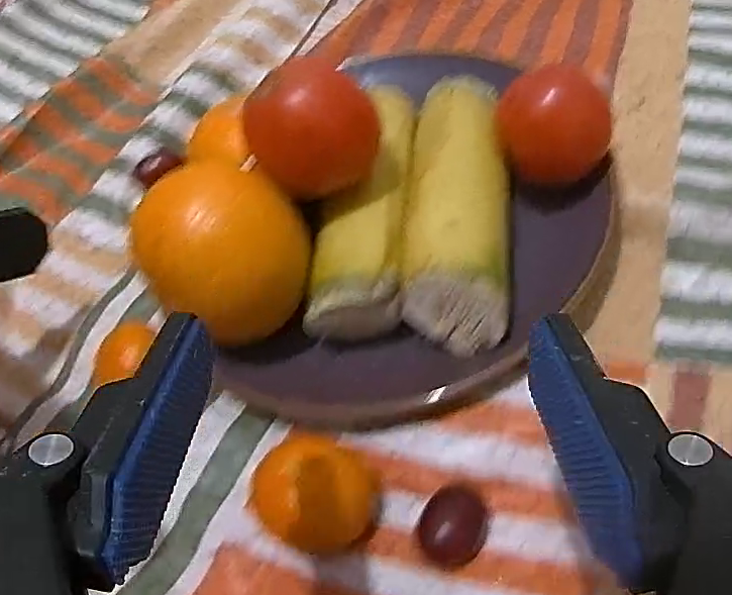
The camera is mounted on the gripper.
Input: Q: distance between the plum near [451, 526] and pixel [47, 46]?
Output: around 424 mm
Input: Pick the nearer of the plum near [451, 526] and pixel [253, 221].
Output: the plum near [451, 526]
Input: I need to know: is pixel [503, 279] nearer the camera than pixel [47, 46] is? Answer yes or no.
Output: yes
